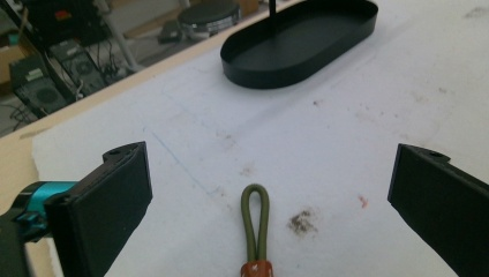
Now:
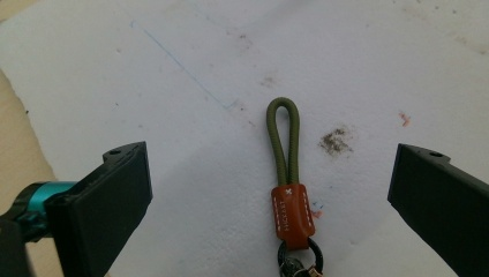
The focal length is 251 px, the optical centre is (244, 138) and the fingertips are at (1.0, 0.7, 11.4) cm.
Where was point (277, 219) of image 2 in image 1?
out of view
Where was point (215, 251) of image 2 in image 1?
out of view
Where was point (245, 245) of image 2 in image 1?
out of view
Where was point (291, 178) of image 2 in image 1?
[258, 256]
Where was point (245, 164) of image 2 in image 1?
[220, 243]
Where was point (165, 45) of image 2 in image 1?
[167, 144]
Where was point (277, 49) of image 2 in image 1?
[255, 146]
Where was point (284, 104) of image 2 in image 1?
[256, 189]
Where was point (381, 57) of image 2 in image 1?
[340, 150]
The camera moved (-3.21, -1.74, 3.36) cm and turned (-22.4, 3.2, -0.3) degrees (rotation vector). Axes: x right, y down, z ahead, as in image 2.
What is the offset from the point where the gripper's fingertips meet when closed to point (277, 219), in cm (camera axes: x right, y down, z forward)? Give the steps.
Match in image 1: out of view, so can't triangulate
Estimated depth: about 16.1 cm
Right of the camera = (x - centre x) * depth / focal length = (277 - 244) * 16.1 / 251 = 2.1 cm
Down from the camera = (y - centre y) * depth / focal length = (219 - 138) * 16.1 / 251 = 5.2 cm
Offset = (right, down, depth) - fingertips = (2.1, 5.2, 16.1) - (1.0, 0.7, 11.4) = (1.1, 4.5, 4.7) cm
Is that point where the fingertips would close? no
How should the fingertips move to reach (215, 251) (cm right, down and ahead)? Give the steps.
Match in image 1: out of view, so can't triangulate
Estimated depth: about 16.6 cm
Right of the camera = (x - centre x) * depth / focal length = (215 - 244) * 16.6 / 251 = -1.9 cm
Down from the camera = (y - centre y) * depth / focal length = (251 - 138) * 16.6 / 251 = 7.5 cm
Offset = (right, down, depth) - fingertips = (-1.9, 7.5, 16.6) - (1.0, 0.7, 11.4) = (-2.9, 6.8, 5.2) cm
Is that point where the fingertips would close? no
